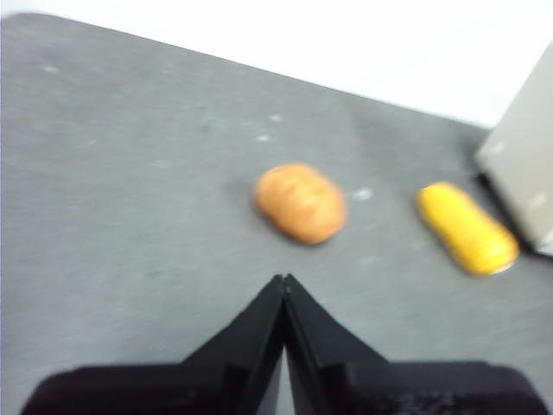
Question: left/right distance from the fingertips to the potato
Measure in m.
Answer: right by 0.015m

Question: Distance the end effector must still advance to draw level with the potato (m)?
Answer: 0.214m

